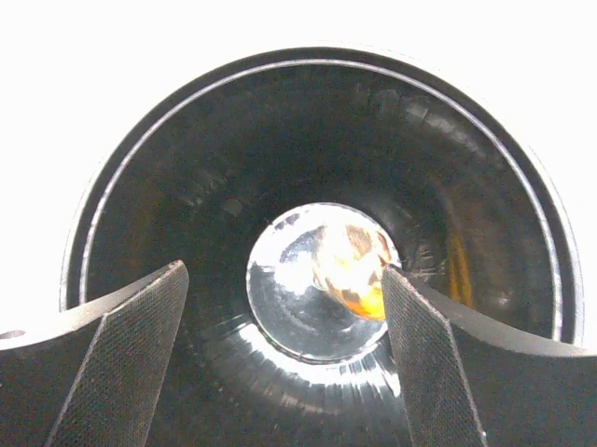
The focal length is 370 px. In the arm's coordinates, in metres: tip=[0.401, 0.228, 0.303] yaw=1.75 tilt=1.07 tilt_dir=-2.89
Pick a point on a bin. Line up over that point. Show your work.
Bin: at (308, 84)
Going straight down, the gripper lands at: (320, 285)
Error right in the image ≈ 0.006 m (measured parallel to the ground, though from here the point appears left of the landing spot)
Error up in the image ≈ 0.105 m
Image right, in the arm's axes = (cos(yaw), sin(yaw)) = (cos(1.75), sin(1.75)) = (-0.178, 0.984)
Image up, in the arm's axes = (-sin(yaw), cos(yaw)) = (-0.984, -0.178)
Move = error right × image right + error up × image up = 0.006 × (-0.178, 0.984) + 0.105 × (-0.984, -0.178) = (-0.104, -0.013) m
New position = tip + move = (0.401, 0.228) + (-0.104, -0.013) = (0.297, 0.215) m
Distance to move = √((-0.104)² + (-0.013)²) = 0.105 m
Already lined up (within 0.02 m)? 0.105 ≥ 0.02, so no
